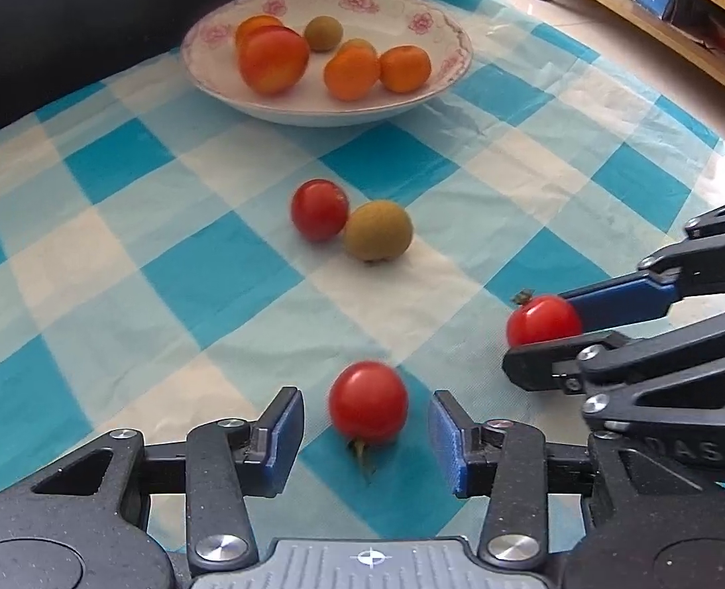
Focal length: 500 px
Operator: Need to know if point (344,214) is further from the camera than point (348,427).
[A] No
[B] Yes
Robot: B
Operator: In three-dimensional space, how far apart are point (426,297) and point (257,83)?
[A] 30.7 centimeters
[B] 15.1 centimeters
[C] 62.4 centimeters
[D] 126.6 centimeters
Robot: B
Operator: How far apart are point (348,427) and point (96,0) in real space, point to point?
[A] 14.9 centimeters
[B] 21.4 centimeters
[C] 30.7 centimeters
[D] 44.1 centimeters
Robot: C
